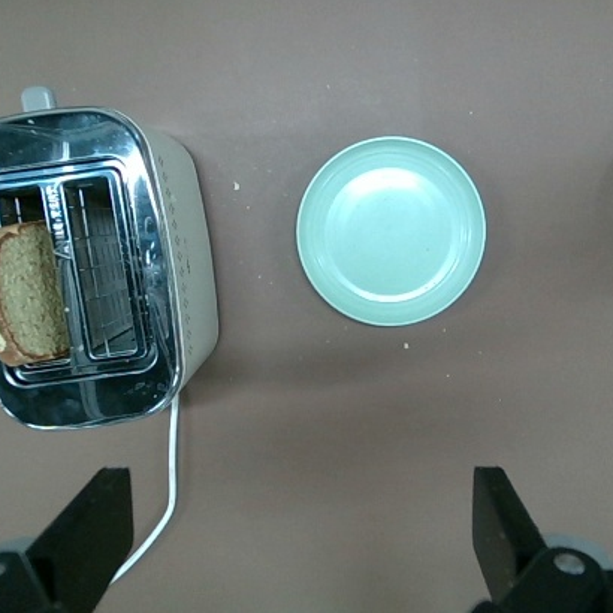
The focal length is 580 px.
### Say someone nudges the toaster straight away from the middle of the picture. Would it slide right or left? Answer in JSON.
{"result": "left"}

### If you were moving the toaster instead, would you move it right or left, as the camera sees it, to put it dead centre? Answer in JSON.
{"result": "right"}

